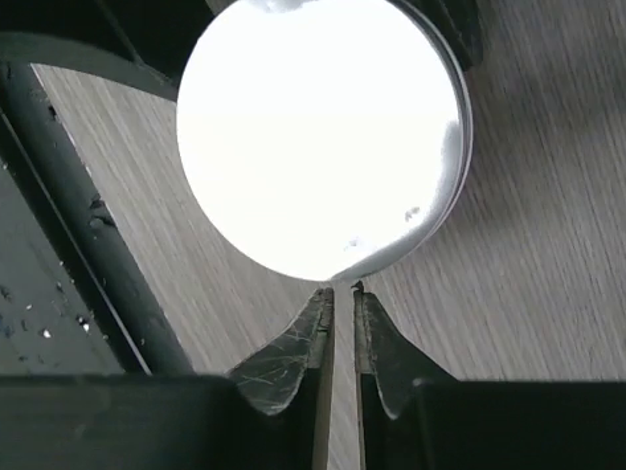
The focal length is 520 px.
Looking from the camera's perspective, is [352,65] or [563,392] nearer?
[563,392]

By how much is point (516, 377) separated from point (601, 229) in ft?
0.246

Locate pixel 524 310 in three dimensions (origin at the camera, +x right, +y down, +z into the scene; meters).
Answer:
(0.088, 0.031, 0.209)

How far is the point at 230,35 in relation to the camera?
0.454 ft

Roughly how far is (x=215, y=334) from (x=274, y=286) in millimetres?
45

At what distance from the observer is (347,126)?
0.443 feet

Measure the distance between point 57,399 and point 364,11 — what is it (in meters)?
0.113

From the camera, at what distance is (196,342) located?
0.879 feet

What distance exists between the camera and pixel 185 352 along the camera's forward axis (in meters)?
0.272

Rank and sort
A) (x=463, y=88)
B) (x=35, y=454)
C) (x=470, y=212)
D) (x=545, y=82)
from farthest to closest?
1. (x=470, y=212)
2. (x=545, y=82)
3. (x=463, y=88)
4. (x=35, y=454)

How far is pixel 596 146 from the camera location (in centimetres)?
17.9

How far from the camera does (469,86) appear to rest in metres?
0.186

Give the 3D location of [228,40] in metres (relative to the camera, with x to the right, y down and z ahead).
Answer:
(-0.022, -0.051, 0.139)

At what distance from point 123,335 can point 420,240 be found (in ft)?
0.704

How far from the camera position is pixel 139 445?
37 mm

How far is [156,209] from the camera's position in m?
0.247

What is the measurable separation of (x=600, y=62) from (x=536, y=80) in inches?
0.83

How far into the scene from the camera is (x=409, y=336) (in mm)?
230

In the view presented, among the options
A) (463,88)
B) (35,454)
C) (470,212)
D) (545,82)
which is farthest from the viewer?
(470,212)

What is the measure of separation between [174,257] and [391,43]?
16.4 cm

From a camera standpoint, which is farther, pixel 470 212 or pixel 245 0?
pixel 470 212

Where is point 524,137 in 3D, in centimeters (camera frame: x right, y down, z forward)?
(7.8, -3.6, 18.6)

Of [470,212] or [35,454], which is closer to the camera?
[35,454]
